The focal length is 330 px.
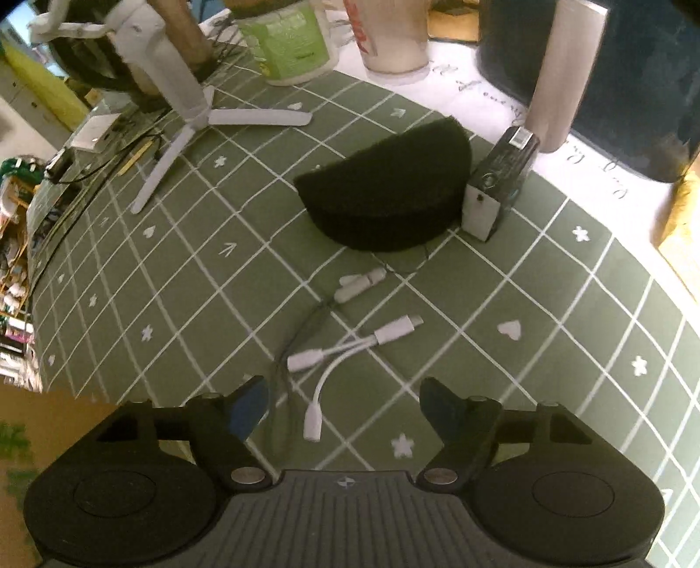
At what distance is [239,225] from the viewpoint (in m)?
0.26

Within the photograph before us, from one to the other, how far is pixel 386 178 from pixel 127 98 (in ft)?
1.94

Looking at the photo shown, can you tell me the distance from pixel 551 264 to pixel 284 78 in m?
0.33

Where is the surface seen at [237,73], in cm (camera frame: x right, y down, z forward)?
(-15.1, -32.2, 35.7)

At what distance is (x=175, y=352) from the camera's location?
9.04 inches

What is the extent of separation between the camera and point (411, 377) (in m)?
0.19

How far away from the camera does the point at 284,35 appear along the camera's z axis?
0.25 meters

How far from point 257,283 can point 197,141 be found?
215 mm

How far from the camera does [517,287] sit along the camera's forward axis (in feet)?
0.64

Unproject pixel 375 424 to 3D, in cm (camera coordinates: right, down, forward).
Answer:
(1.8, 7.2, 18.6)

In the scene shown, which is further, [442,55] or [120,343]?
[442,55]

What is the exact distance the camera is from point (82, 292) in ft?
0.92

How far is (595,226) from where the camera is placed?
196 millimetres

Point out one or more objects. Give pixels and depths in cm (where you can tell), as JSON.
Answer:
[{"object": "black pouch", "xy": [390, 192], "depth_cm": 18.8}, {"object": "white adapter cable", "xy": [346, 350]}, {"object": "small box", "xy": [499, 184], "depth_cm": 16.7}, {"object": "table cover", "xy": [547, 306], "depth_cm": 18.7}, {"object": "green grid mat", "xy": [197, 271], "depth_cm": 24.9}]

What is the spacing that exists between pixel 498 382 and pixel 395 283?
0.09 m

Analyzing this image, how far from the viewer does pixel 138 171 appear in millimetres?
326

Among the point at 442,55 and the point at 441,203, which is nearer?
the point at 441,203

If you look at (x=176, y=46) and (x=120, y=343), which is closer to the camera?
(x=120, y=343)
